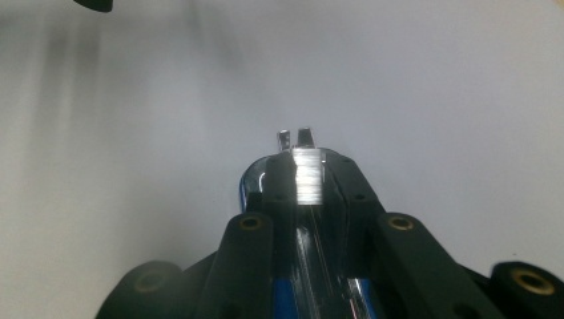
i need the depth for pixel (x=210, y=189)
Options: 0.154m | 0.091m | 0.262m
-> 0.154m
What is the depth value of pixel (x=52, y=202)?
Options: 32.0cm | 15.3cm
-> 15.3cm
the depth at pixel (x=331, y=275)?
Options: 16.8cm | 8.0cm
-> 8.0cm
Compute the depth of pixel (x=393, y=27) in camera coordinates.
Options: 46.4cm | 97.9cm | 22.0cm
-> 22.0cm
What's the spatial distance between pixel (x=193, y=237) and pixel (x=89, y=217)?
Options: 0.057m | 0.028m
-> 0.057m
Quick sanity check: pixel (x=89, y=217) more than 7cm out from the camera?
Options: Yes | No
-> Yes
